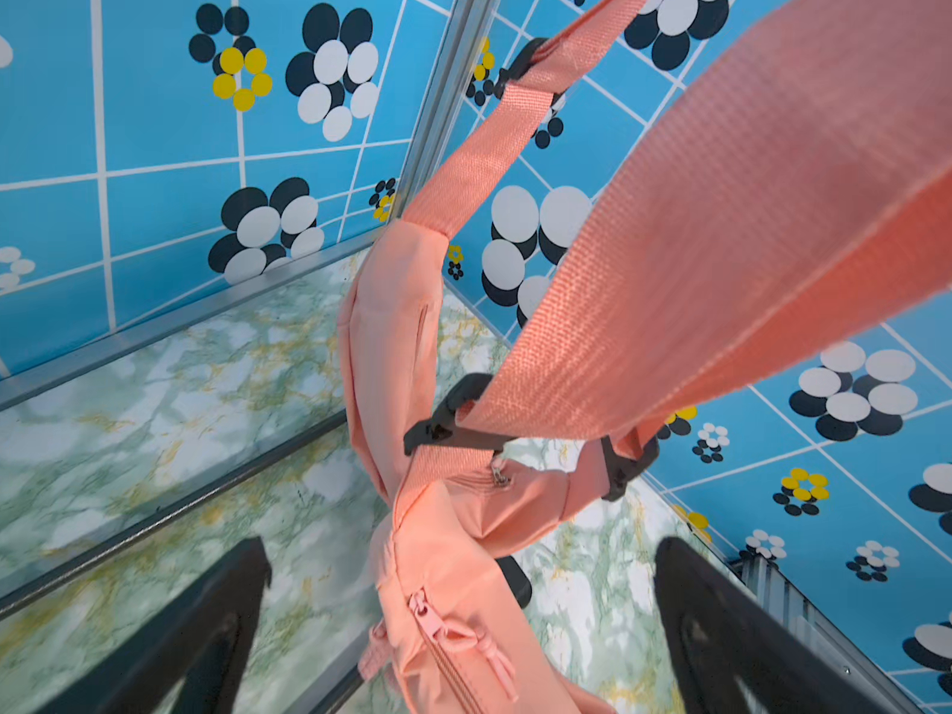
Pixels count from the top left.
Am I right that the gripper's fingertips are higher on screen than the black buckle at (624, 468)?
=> no
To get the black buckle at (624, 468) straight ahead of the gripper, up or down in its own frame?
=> down
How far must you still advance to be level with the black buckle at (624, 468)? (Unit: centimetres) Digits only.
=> 11.6
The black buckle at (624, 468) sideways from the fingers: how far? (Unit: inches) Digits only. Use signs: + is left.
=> -4.0
